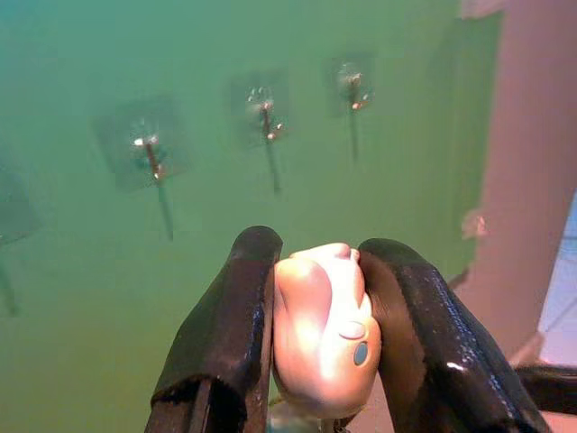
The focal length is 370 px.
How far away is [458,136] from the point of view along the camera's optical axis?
417mm

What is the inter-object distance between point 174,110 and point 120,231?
8.5cm

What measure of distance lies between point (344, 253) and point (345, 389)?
0.032 meters

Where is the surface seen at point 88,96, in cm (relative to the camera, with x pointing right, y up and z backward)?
(-11.4, 6.6, -20.4)

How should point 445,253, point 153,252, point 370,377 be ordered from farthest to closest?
point 445,253 > point 153,252 > point 370,377

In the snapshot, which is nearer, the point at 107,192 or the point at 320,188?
the point at 107,192

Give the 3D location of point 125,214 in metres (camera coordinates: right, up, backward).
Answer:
(-0.106, 0.000, -0.233)

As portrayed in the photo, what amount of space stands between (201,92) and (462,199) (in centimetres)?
35.9

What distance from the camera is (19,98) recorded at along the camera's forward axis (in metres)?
0.187

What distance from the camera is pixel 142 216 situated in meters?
0.240

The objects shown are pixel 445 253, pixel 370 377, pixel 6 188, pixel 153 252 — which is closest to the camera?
pixel 370 377

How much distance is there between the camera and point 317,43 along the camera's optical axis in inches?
10.99

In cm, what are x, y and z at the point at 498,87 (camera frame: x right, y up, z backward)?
(24.9, 15.3, -43.9)

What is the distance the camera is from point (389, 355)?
0.072m

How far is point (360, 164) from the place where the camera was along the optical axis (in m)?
0.339

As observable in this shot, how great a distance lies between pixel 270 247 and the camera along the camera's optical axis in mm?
87

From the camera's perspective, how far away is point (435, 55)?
0.358 m

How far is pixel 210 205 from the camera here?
26.5 centimetres

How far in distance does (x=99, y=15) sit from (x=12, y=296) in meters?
0.166

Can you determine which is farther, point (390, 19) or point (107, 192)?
point (390, 19)

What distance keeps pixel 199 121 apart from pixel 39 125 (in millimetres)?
90

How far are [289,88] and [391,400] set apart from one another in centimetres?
24.4

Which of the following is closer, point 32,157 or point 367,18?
point 32,157
